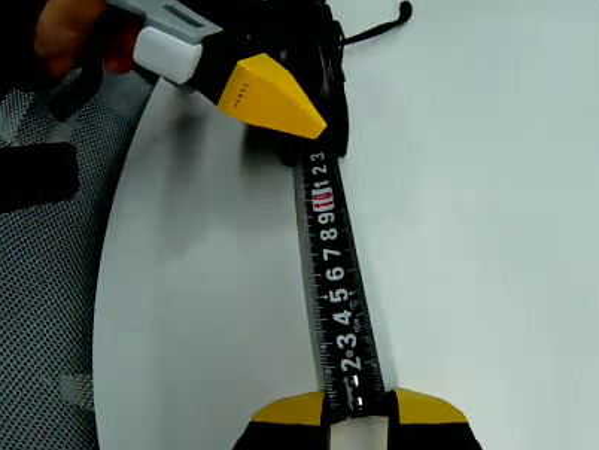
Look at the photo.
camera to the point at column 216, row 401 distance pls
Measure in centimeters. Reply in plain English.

It's roughly 13.0 cm from the lens.

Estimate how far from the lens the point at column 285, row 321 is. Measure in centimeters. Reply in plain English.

About 14.1 cm.

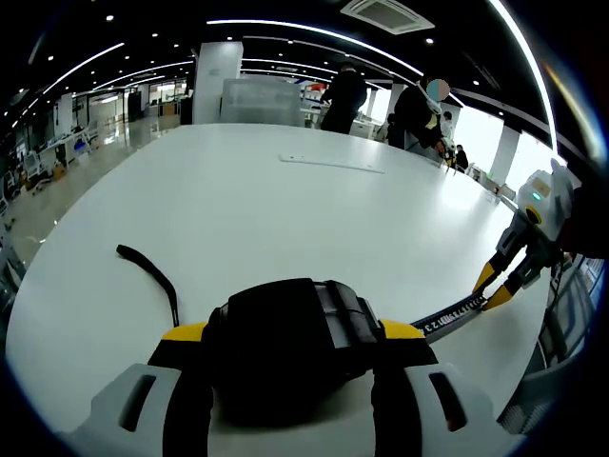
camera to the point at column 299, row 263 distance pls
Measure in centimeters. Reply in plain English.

It's roughly 20.2 cm from the lens.

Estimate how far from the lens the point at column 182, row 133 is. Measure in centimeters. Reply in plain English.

About 63.0 cm.

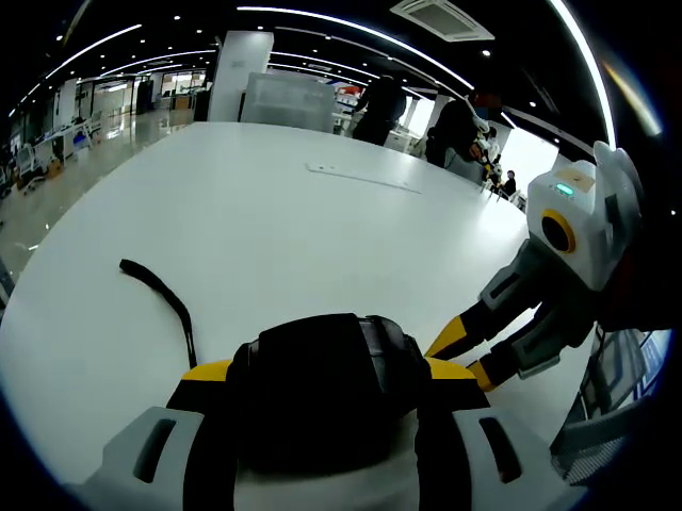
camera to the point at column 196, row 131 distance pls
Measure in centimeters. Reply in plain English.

It's roughly 57.4 cm from the lens.

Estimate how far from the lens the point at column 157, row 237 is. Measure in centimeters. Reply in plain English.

About 18.6 cm.

